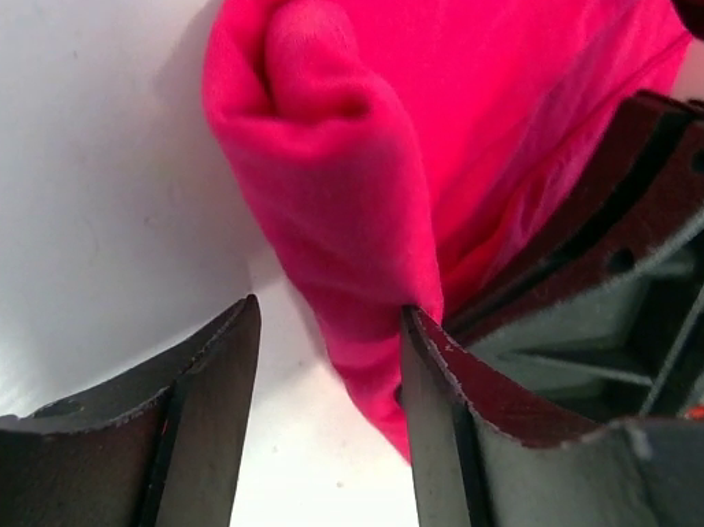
Comparing how far the surface at (x=249, y=342) and the surface at (x=475, y=121) are from the camera, the nearer is the surface at (x=249, y=342).
From the camera's viewpoint, the closer of the surface at (x=333, y=412) and the surface at (x=519, y=304) is the surface at (x=519, y=304).
In this photo, of the surface at (x=14, y=263) and the surface at (x=452, y=19), the one closer to the camera is the surface at (x=14, y=263).
Measured point to point, the surface at (x=452, y=19) and the surface at (x=475, y=121) are 0.036 metres apart.
The surface at (x=22, y=388) appears at a camera distance of 0.127 metres.
